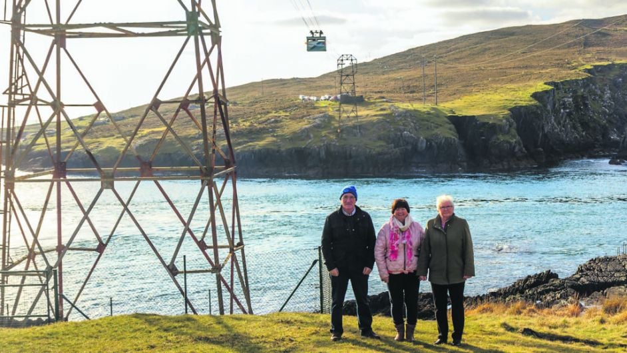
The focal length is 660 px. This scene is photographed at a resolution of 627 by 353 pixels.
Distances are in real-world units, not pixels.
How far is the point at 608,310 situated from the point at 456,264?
32.4ft

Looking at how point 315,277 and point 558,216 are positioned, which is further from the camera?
point 558,216

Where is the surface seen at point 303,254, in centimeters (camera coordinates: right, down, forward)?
(-63, 479, 4047)

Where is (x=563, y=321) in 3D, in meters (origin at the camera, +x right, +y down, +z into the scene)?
(5.89, 3.41, 15.58)

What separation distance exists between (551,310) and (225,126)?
37.6ft

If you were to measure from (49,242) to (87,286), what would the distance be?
52.2 feet

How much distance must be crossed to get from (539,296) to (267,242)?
24.3 metres

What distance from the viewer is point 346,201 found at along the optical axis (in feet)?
36.0

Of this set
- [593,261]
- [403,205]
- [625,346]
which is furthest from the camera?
[593,261]

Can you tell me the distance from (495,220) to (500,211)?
5.32 metres

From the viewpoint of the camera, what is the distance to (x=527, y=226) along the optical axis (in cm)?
5081

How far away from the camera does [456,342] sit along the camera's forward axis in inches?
455

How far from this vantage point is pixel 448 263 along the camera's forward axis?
36.1 feet

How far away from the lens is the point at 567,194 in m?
71.7

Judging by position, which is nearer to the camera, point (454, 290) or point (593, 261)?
point (454, 290)

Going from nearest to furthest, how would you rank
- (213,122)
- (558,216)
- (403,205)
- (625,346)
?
(403,205)
(625,346)
(213,122)
(558,216)

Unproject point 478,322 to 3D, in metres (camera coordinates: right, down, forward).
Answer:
(3.81, 3.36, 15.27)

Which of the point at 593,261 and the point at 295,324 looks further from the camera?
the point at 593,261

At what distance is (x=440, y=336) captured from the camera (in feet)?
38.0

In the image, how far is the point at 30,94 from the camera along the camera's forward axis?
19.5 meters

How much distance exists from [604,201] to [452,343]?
58844 mm

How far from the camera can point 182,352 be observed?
11500 mm

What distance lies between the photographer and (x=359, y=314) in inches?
471
